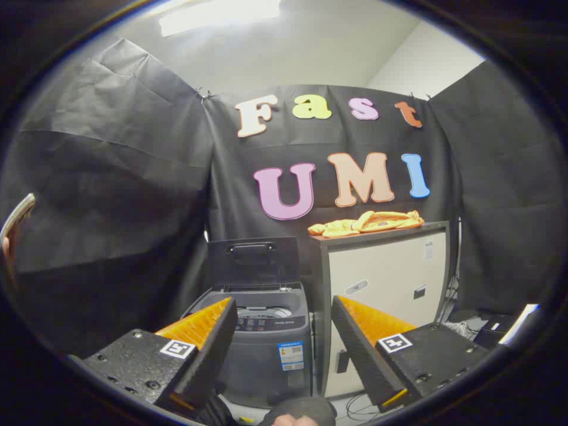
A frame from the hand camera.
the orange clothes further than 30 centimetres from cam
=> yes
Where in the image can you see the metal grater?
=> not in this picture
From the camera, how far is pixel (389,346), in centimeters?
=> around 5.7 centimetres
What's the camera's distance to pixel (379,348), in centimeters?
=> around 6.0 centimetres
